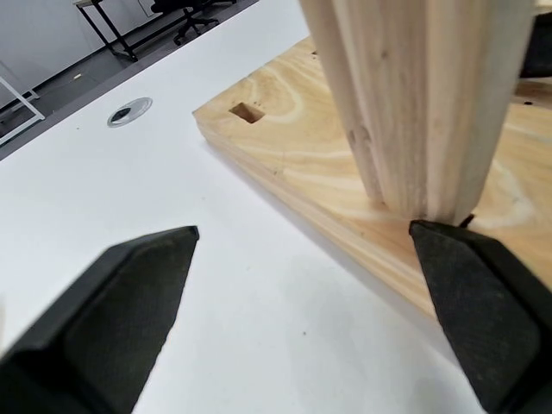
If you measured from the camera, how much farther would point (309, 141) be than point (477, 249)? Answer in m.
approx. 0.10 meters
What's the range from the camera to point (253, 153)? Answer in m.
approx. 0.17 meters
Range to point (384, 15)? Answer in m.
approx. 0.06 meters
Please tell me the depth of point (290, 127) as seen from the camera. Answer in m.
approx. 0.18 meters
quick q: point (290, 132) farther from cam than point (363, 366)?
yes
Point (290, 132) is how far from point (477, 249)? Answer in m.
approx. 0.14 meters
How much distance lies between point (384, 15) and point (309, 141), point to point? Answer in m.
approx. 0.11 meters
